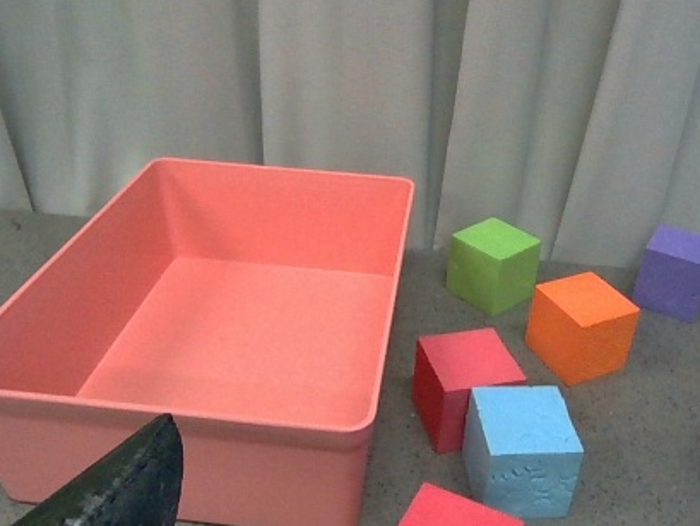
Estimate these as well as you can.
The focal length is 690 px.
### Point (165,129) from the red foam cube at (464,384), distance?
~422 mm

### Which is at a greater distance from the camera, the red foam cube at (464,384) or point (36,71)?
Point (36,71)

### Range to point (661,67)?
~586 mm

### Depth reading at point (165,129)?
~701 mm

### How far does the camera sit from point (300,494)?
~379 mm

### Is point (48,220) nearer the camera than point (228,352) is?
No

### camera to point (558,48) distance pls
~619 mm

